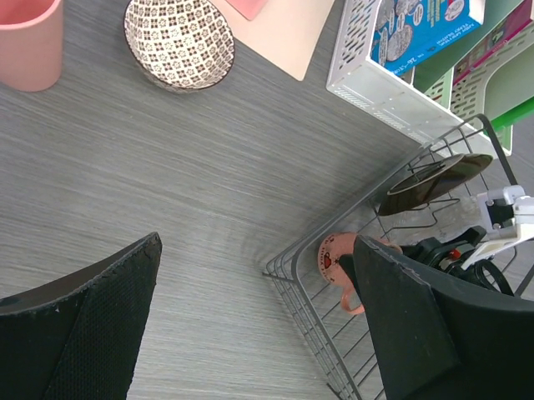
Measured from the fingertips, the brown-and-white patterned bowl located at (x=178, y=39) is 33 cm away.
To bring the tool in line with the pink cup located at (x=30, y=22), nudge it left.
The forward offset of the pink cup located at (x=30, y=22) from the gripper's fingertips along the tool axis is 15 cm.
